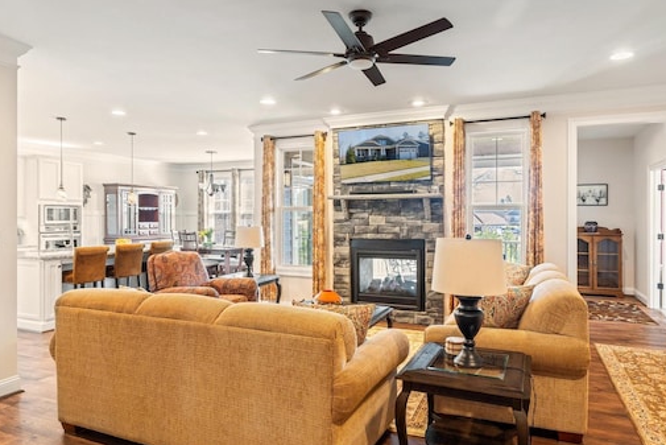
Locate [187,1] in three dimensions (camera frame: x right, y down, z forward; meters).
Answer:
(-0.90, -1.37, 2.84)

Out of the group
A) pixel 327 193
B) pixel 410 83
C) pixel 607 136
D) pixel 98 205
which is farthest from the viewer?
pixel 98 205

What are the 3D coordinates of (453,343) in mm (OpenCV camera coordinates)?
(687, 692, 2607)

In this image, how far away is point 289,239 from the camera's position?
6.74m

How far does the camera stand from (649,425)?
9.42ft

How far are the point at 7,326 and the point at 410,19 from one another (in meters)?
3.76

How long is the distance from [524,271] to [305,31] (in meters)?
3.00

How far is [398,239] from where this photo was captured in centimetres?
590

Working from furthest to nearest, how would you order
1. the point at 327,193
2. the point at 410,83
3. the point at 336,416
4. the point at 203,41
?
the point at 327,193, the point at 410,83, the point at 203,41, the point at 336,416

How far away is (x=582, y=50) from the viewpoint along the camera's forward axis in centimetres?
361

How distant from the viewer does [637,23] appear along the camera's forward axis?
3.07 m

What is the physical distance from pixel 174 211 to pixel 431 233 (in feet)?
24.6

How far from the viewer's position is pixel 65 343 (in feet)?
9.03

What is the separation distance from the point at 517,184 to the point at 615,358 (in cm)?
219

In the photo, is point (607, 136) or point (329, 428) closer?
point (329, 428)

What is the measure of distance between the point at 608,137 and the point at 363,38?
641 cm

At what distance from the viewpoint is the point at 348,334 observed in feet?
7.08

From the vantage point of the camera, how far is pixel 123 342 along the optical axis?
254cm

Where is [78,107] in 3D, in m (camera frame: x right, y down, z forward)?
(-3.10, -1.40, 5.63)

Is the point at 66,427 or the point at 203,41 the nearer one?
the point at 66,427

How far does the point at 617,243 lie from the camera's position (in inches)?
289

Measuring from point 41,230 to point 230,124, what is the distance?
4370mm

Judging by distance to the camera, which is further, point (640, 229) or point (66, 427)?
point (640, 229)
